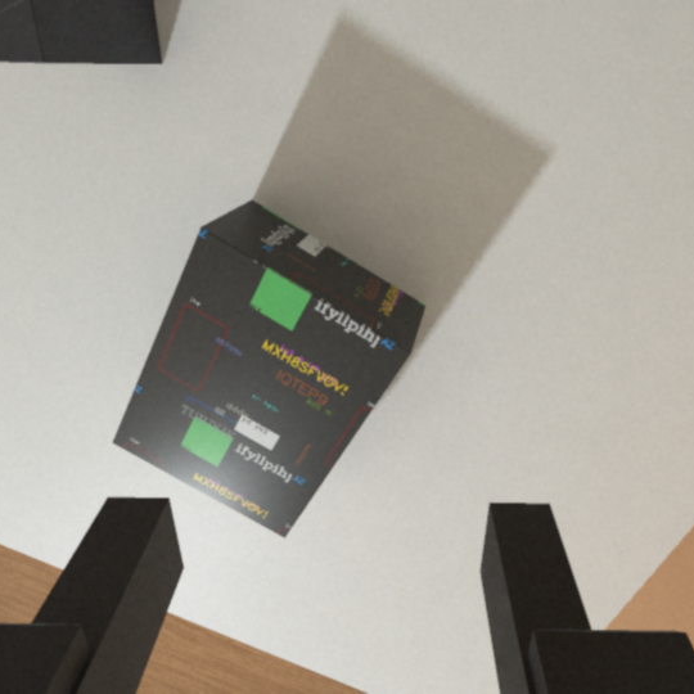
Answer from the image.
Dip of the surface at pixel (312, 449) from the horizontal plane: 0°
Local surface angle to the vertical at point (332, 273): 0°
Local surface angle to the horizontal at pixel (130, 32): 90°
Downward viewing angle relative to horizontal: 61°
